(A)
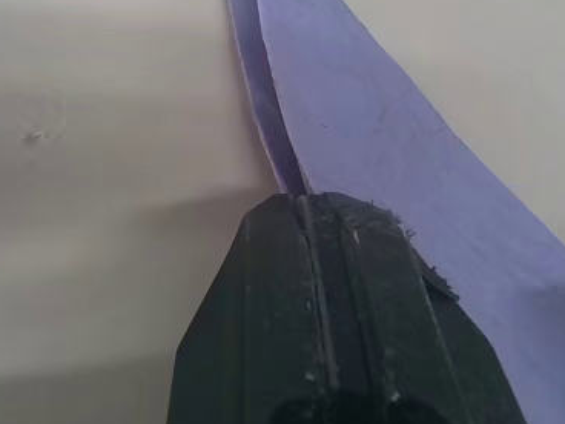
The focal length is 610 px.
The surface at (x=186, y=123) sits 0.102m from the camera.
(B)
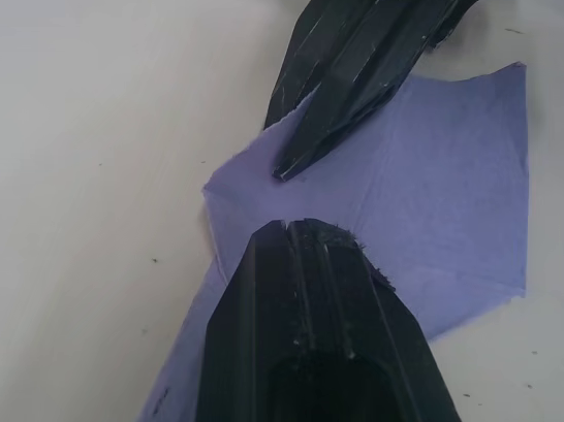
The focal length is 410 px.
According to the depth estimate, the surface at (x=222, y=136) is 0.127m from the camera.
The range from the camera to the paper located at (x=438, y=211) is 0.110m.
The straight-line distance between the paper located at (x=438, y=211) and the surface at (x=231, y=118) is 0.069m.
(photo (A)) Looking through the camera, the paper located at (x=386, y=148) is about 0.116m away.
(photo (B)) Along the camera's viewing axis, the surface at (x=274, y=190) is 0.109m out.
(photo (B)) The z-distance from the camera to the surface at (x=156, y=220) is 0.111m.
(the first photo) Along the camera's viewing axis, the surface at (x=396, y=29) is 0.130m out.
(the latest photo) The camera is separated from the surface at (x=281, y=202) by 0.107m.
